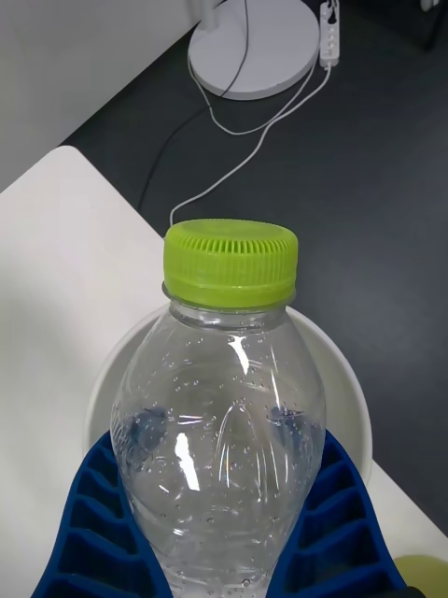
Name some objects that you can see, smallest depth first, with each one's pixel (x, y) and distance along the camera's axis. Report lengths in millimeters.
- white bowl: [348, 418], 263 mm
- white power strip: [329, 12], 1580 mm
- white round lamp base: [284, 35], 1585 mm

